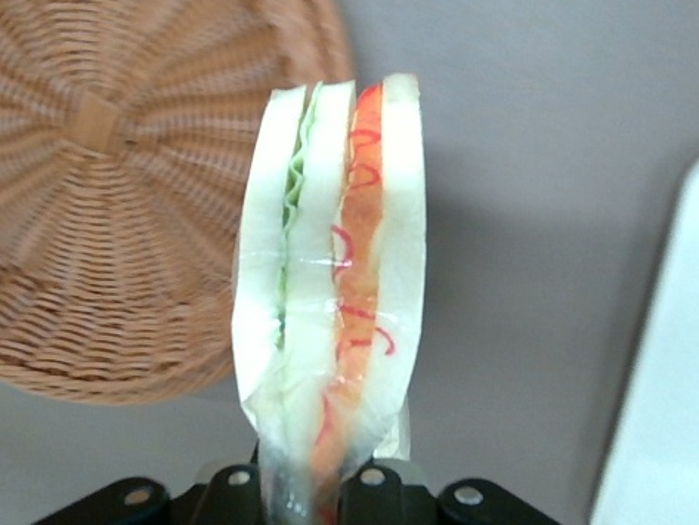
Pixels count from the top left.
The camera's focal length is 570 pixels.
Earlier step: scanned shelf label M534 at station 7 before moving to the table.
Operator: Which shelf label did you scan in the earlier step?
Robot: The shelf label I scanned was M534.
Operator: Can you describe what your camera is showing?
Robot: A clear-wrapped sandwich with white bread, green and orange filling and red squiggles is in front of a gripper, with a round brown wicker item and part of a pale object on a grey surface.
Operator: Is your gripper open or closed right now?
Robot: Closed around a wrapped sandwich
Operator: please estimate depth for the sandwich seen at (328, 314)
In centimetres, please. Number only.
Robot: 13.1
